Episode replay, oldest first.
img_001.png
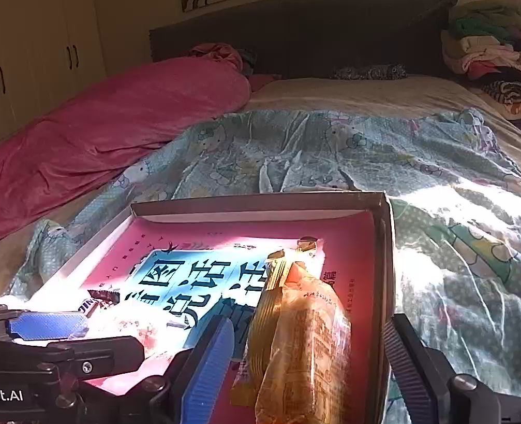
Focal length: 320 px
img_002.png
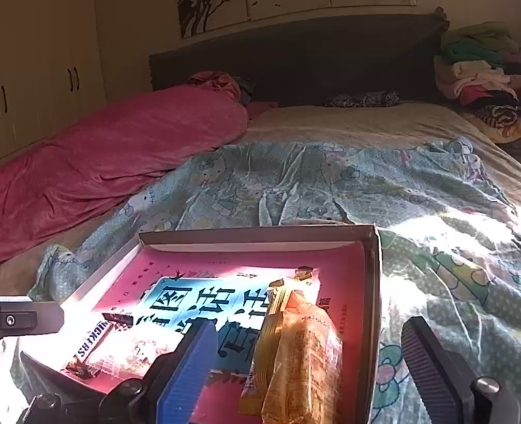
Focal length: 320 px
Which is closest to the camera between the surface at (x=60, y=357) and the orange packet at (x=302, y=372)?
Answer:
orange packet at (x=302, y=372)
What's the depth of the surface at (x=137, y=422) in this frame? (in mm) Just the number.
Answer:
63
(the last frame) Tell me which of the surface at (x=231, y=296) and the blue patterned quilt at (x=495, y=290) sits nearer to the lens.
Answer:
blue patterned quilt at (x=495, y=290)
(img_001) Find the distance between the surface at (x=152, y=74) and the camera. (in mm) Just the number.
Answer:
840
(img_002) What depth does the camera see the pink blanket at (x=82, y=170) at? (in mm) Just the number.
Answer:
671
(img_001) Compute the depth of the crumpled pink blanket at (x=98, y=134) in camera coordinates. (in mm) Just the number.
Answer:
679
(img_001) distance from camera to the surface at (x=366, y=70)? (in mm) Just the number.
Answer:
1552
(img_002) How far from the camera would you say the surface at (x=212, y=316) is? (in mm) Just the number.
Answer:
267
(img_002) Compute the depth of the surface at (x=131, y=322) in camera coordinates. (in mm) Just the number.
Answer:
263
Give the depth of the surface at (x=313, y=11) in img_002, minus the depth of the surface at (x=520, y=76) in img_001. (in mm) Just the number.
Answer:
885
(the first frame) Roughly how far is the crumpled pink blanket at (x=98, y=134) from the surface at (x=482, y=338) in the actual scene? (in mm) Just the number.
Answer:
793
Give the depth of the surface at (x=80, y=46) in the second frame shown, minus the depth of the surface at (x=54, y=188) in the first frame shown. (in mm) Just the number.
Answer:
1708
